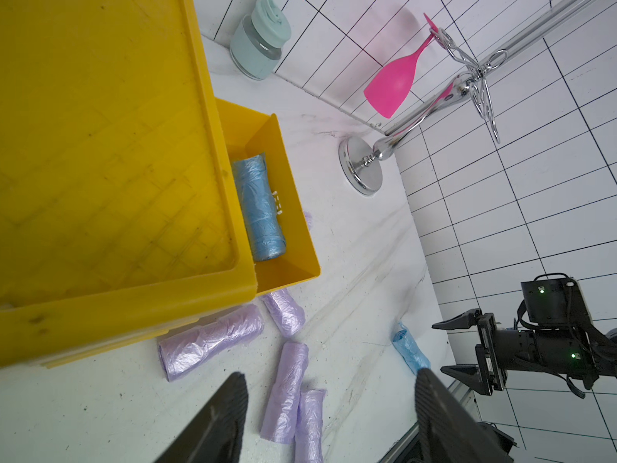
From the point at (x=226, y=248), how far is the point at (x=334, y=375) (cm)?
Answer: roughly 36.7 cm
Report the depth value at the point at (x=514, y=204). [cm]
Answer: roughly 63.2 cm
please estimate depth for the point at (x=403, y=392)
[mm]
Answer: roughly 510 mm
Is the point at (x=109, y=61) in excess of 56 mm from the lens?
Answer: yes
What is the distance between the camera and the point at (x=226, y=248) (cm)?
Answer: roughly 12.4 cm
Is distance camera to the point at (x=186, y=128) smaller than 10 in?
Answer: yes
